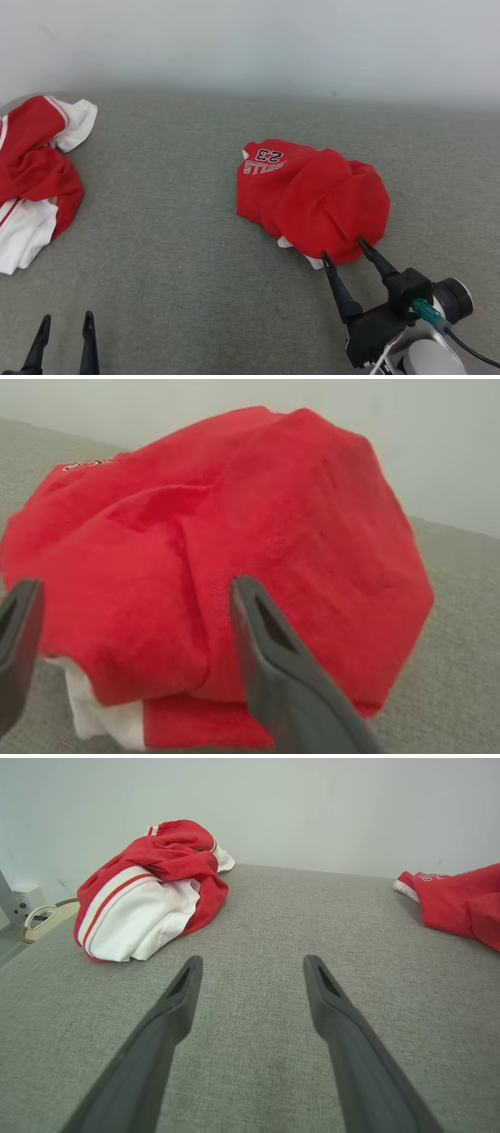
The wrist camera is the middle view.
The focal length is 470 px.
The actual distance between the red garment at 161,536 and point 33,441 is close to 28 centimeters.
Measured from the camera, the red garment at 161,536 is 16 centimeters away.
Judging by eye, point 379,384 is 48 centimeters from the camera.
From the viewpoint of this photo, point 127,654 is 11 centimeters away.
Checking point 301,386 against point 33,441, the one with less depth is point 33,441.
Measured from the camera, point 440,673 sits behind point 343,666 by 7 centimeters.
Point 187,699 has a depth from the camera of 14 centimeters.
